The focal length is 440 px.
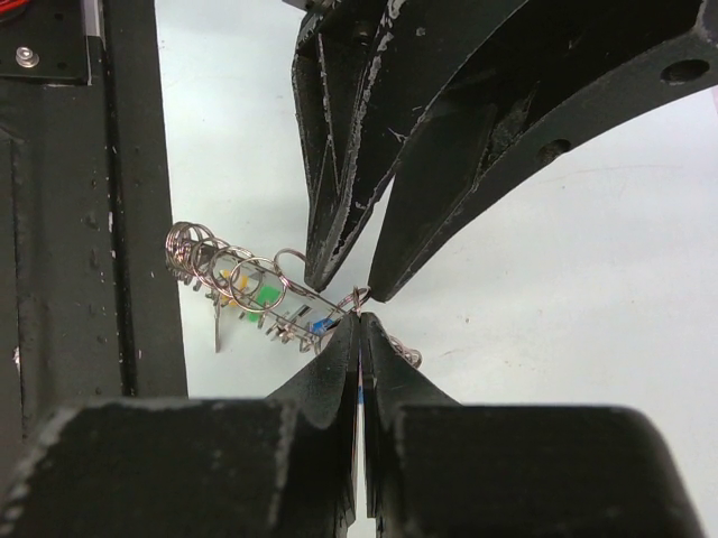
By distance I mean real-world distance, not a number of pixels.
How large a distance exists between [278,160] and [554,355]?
1.090ft

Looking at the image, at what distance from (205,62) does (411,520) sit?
1.371 feet

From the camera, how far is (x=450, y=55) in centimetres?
9.2

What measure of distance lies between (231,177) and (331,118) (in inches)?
10.32

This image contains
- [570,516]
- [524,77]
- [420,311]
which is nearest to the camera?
[570,516]

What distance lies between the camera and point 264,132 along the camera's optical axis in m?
0.380

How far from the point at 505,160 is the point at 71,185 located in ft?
1.078

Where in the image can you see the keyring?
(230, 269)

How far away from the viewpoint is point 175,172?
352 millimetres

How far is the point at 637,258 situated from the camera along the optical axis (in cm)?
50.8

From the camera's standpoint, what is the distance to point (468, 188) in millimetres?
121

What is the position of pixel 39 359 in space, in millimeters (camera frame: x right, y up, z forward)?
(-223, -60, 298)

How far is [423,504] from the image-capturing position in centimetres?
3.0

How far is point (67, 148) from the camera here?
32.3 centimetres

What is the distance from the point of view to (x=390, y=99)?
10.1cm

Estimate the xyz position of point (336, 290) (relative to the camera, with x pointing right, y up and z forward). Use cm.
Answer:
(-2.4, -1.6, 37.8)

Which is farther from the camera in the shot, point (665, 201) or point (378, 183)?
point (665, 201)

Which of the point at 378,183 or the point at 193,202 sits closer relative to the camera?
the point at 378,183
